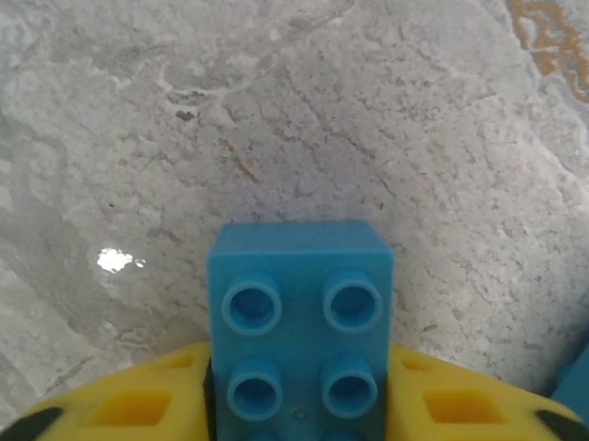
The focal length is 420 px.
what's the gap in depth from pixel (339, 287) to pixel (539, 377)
3.3 centimetres
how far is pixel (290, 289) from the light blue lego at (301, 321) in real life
0.6 centimetres
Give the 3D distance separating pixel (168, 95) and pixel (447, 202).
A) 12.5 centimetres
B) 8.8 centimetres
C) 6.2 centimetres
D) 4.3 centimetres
C) 6.2 centimetres
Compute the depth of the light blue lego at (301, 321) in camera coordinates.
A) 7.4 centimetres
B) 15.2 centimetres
A) 7.4 centimetres
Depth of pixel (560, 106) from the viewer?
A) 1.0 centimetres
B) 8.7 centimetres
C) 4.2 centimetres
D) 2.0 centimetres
B) 8.7 centimetres
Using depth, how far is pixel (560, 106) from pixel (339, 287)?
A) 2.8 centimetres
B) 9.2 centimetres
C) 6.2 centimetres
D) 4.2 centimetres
C) 6.2 centimetres
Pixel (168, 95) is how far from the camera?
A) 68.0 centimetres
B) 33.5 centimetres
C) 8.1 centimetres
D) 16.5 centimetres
C) 8.1 centimetres
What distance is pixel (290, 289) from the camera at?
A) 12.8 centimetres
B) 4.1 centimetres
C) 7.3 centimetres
C) 7.3 centimetres
